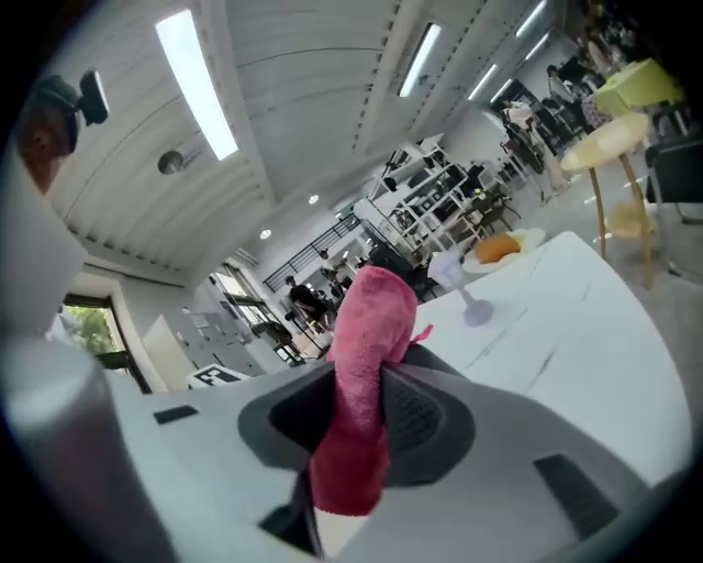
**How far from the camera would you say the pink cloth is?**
~0.09 meters.

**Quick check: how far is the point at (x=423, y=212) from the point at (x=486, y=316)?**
~2.63 meters.

